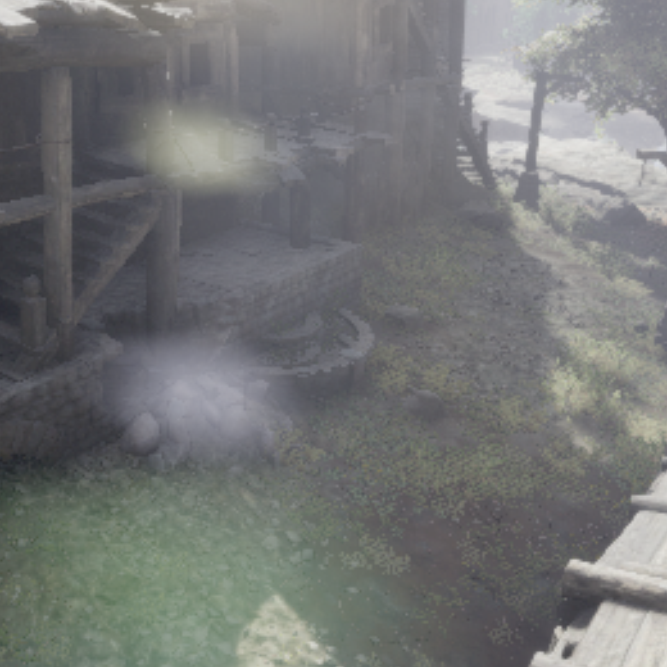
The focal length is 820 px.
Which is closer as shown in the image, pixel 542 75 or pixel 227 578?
pixel 227 578

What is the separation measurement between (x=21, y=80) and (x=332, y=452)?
26.7 ft

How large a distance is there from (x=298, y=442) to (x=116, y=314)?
381cm

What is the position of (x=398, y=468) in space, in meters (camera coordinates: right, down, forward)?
(0.94, 2.15, 14.18)

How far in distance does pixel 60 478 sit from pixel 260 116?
11.7 m

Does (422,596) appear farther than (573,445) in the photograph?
No

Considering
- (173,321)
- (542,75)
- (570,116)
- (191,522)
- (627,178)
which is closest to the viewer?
(191,522)

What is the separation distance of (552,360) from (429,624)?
9.02 m

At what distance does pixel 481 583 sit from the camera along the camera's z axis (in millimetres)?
12514

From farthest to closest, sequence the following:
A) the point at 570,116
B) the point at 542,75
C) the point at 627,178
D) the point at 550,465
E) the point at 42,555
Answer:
the point at 570,116 > the point at 627,178 > the point at 542,75 > the point at 550,465 > the point at 42,555

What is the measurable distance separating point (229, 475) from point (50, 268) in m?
4.23

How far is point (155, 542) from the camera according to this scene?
1128 centimetres

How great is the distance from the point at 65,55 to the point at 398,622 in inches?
348

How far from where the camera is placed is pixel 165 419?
1327 centimetres

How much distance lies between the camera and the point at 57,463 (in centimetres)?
1197

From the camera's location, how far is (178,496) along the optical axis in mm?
12188

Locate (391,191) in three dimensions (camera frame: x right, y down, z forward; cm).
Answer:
(149, -418, 2387)

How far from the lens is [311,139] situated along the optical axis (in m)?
17.2

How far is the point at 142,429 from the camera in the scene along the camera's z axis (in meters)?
12.8

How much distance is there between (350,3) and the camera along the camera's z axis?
20485 millimetres

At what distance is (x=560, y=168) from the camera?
39.1 metres

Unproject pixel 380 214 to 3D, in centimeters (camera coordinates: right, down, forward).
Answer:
(120, -352, 2392)
